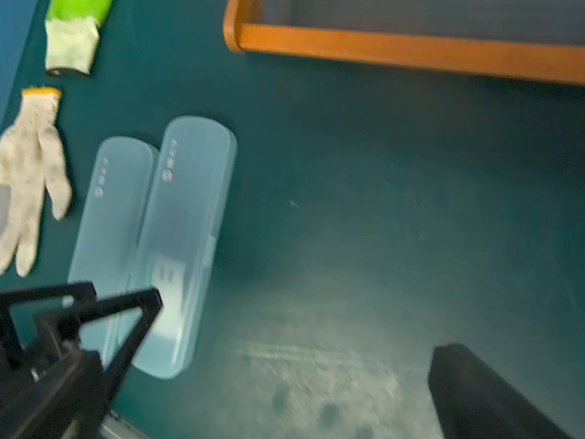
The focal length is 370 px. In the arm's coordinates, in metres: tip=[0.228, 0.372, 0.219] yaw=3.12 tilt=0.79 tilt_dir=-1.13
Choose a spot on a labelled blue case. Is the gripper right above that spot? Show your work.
Labelled blue case: pixel (198, 148)
Going straight down, the gripper lands at: (373, 309)
Gap right in the image ≈ -0.146 m
Gap up in the image ≈ 0.128 m
Image right, in the arm's axes = (cos(yaw), sin(yaw)) = (cos(3.12), sin(3.12)) = (-1.000, 0.022)
Image up, in the arm's axes = (-sin(yaw), cos(yaw)) = (-0.022, -1.000)
Move = gap right × image right + gap up × image up = -0.146 × (-1.000, 0.022) + 0.128 × (-0.022, -1.000) = (0.143, -0.131) m
Goal = tip + move = (0.228, 0.372) + (0.143, -0.131) = (0.371, 0.241) m
Distance to move = √(0.143² + (-0.131)²) = 0.194 m
Lined up (within 0.02 m)? 0.194 ≥ 0.02, so no
